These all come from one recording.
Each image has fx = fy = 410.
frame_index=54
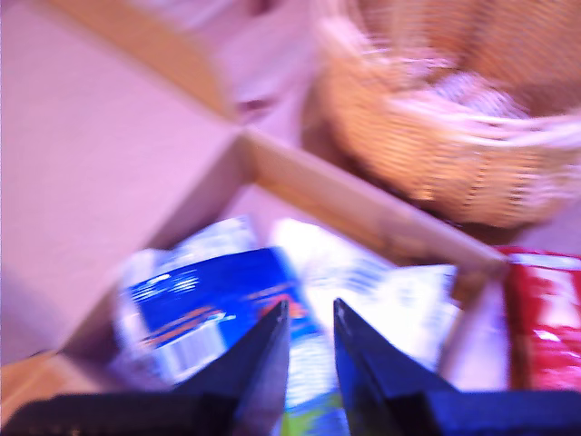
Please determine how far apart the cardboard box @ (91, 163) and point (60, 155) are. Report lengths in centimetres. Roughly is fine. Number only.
2
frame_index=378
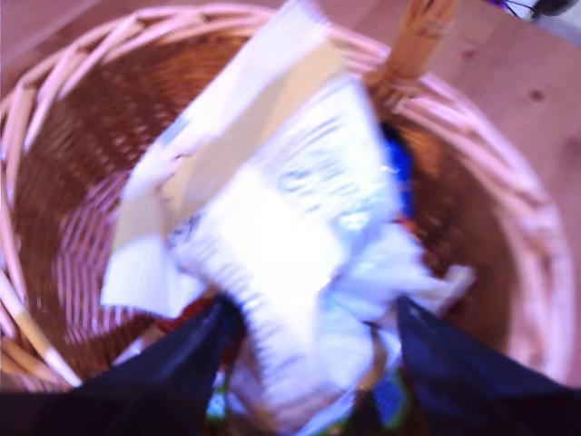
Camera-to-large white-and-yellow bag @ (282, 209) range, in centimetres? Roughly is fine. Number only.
13
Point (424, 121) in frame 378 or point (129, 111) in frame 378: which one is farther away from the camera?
point (129, 111) in frame 378
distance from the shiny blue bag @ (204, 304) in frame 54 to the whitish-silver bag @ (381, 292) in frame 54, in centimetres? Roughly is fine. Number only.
12
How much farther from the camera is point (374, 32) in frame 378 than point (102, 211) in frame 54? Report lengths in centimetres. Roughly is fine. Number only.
7
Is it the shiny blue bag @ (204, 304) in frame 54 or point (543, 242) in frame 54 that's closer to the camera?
shiny blue bag @ (204, 304) in frame 54
